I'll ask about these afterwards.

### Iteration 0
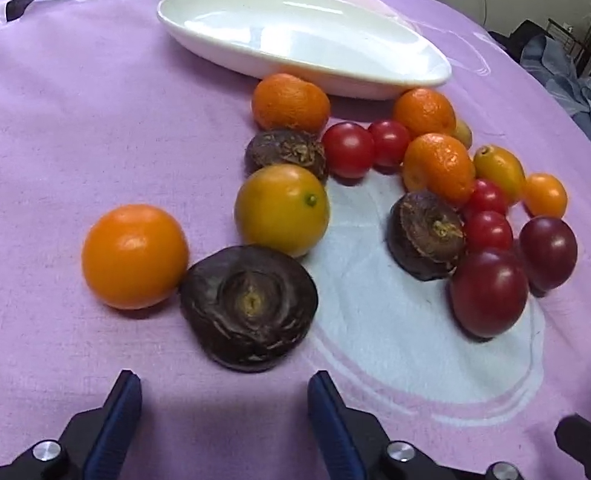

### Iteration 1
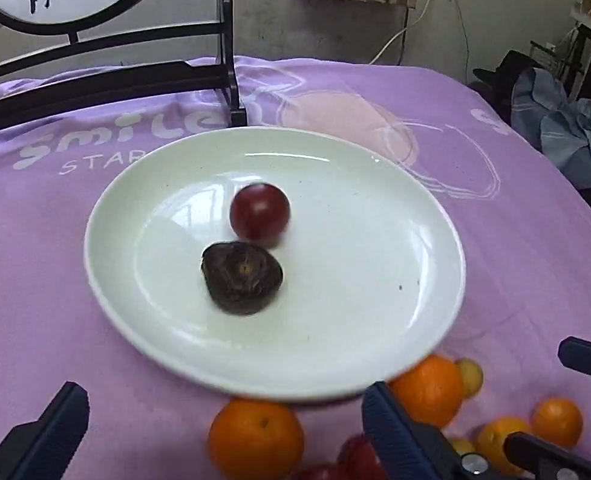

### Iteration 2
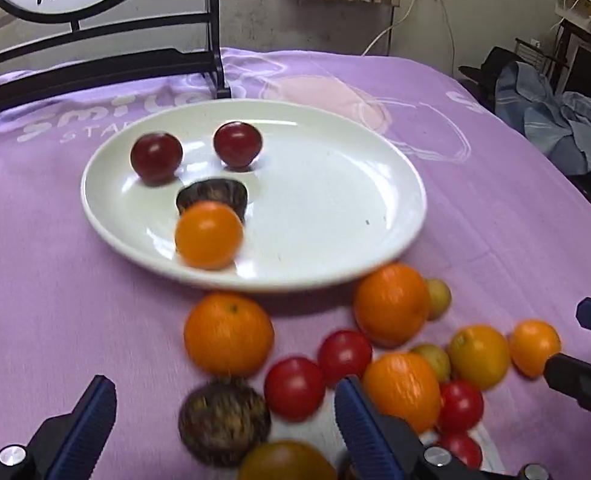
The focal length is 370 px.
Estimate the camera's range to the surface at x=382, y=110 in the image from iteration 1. Approximately 443 millimetres.
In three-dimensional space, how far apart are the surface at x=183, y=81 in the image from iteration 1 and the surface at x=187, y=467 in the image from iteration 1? Approximately 390 millimetres.
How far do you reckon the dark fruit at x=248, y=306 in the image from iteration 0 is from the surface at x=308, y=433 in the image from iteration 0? Approximately 49 millimetres.
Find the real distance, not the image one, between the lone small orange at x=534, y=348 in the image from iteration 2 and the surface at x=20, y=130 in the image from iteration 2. Approximately 547 millimetres.
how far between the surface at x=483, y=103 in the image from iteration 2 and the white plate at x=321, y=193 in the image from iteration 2 Approximately 1153 millimetres.
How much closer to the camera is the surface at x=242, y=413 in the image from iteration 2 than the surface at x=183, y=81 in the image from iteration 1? 247 millimetres.
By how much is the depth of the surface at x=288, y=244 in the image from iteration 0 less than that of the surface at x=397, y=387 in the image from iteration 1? 34 millimetres.
